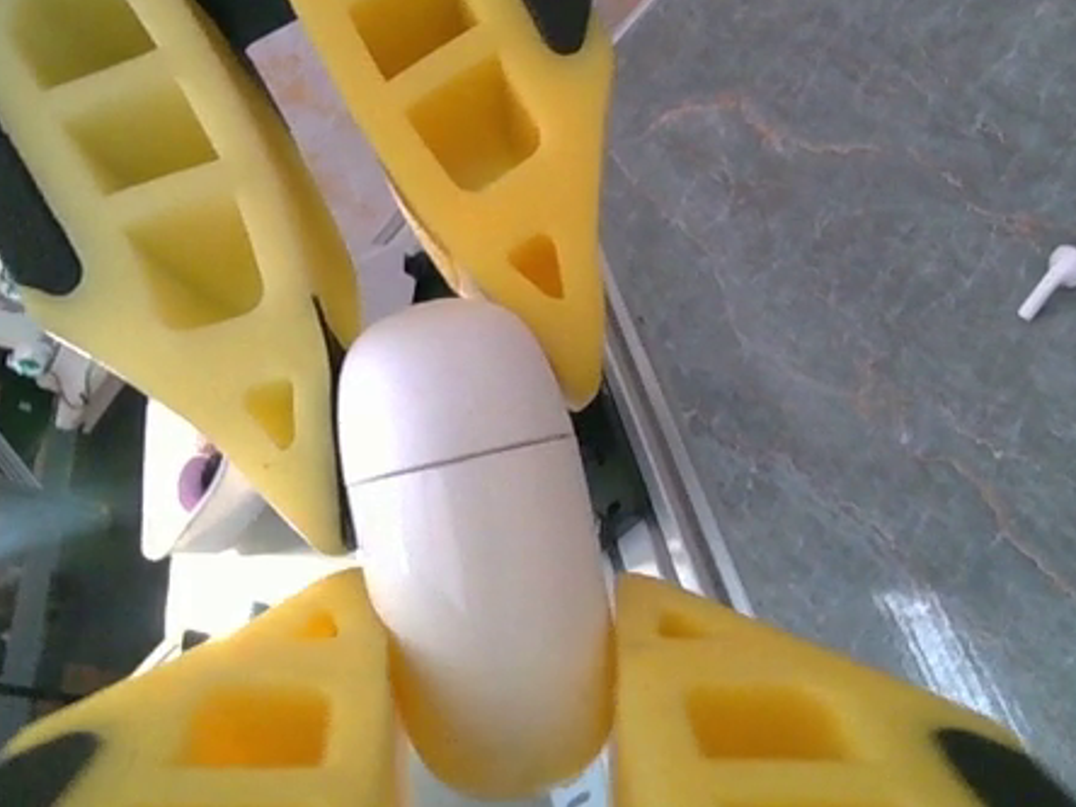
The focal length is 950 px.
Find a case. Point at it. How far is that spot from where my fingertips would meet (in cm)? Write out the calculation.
Where the fingertips would meet: at (515, 627), depth: about 9.3 cm
Case: at (468, 546), depth: about 7.6 cm
Forward = object depth - fingertip depth = 7.6 - 9.3 = -1.7 cm
Right of the fingertips: about -0.4 cm
Down from the fingertips: about -1.3 cm
Straight-line distance = sqrt(forward^2 + right^2 + down^2) = sqrt((-1.7)^2 + (-0.4)^2 + (-1.3)^2) = 2.2 cm
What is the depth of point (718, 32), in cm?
60.3
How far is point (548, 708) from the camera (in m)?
0.077
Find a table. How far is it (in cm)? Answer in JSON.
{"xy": [1055, 473], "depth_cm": 35.0}
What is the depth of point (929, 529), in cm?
37.9
